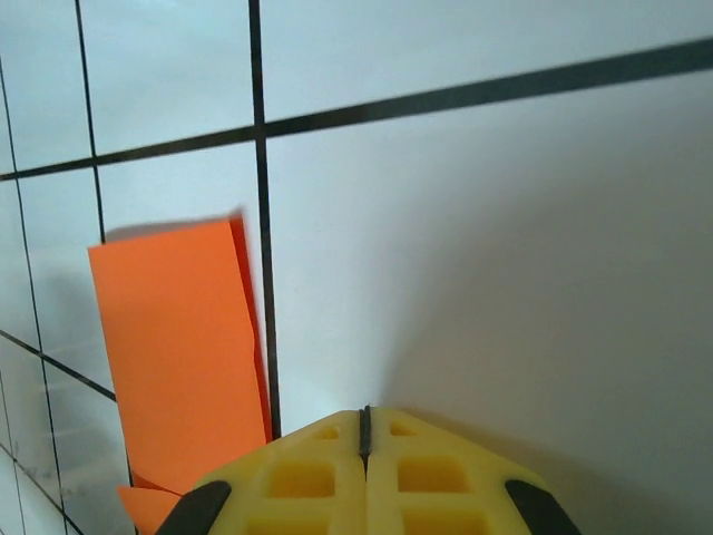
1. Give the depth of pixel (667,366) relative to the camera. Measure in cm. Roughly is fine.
~6 centimetres.
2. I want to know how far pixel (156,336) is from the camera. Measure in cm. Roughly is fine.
~15 centimetres.
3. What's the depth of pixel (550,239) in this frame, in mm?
~71 millimetres.
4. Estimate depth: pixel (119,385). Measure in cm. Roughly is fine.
~17 centimetres.
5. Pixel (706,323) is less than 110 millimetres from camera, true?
Yes.
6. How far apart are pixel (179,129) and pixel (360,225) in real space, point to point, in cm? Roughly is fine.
~7 centimetres.
